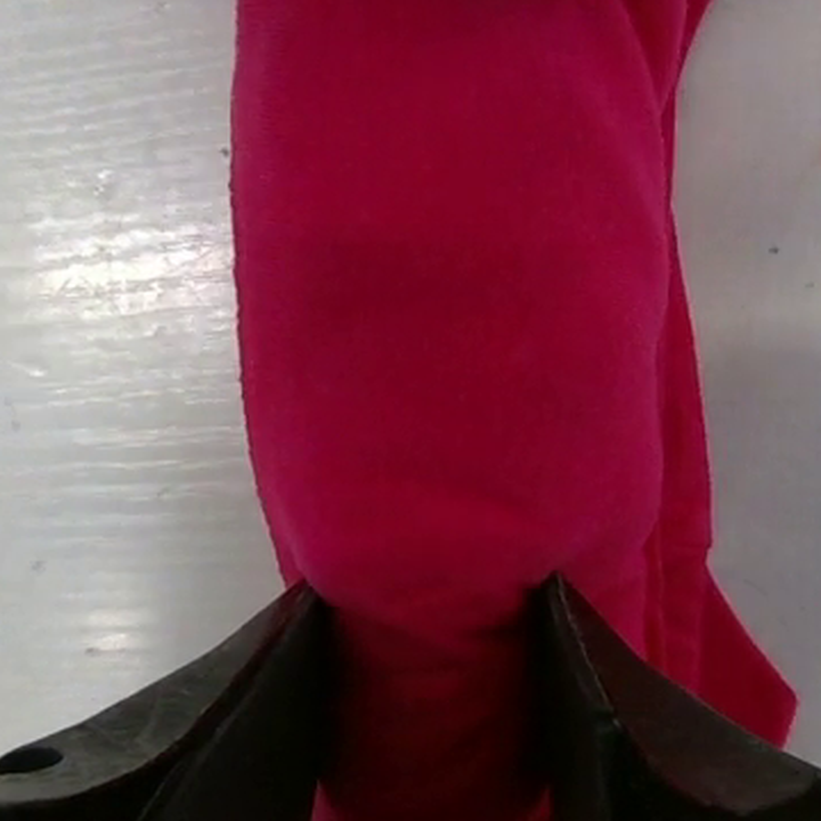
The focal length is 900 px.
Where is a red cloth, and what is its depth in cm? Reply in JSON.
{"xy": [473, 370], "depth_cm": 12.8}
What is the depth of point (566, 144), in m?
0.129
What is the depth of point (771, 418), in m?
0.162
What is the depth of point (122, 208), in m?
0.163
